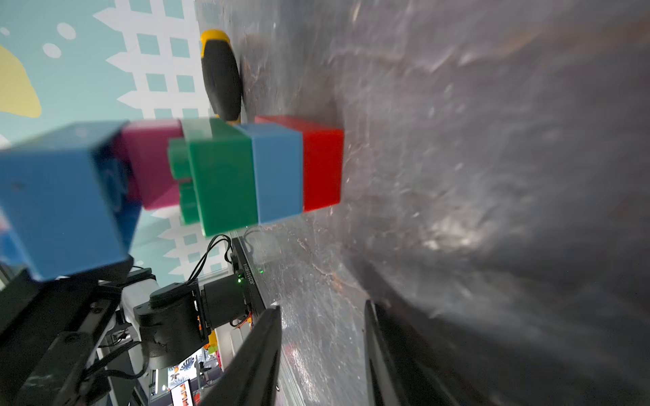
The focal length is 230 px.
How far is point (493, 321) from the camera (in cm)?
5.4
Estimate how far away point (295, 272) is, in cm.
17.0
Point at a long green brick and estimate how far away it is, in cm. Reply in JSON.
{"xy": [220, 148], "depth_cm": 6.9}
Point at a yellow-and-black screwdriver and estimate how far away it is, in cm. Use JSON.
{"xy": [222, 79], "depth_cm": 20.2}
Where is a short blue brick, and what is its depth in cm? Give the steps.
Pixel: (276, 141)
Endpoints: (254, 174), (302, 163)
Size in the image = √((302 - 254)² + (174 - 163)²) = 49 px
Actual size ≈ 1.7 cm
Distance from the camera = focal length × actual size / size in the image = 230 × 1.7 / 49 = 8.0 cm
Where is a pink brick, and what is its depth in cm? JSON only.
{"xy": [159, 182], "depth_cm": 8.1}
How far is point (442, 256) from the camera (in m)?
0.06
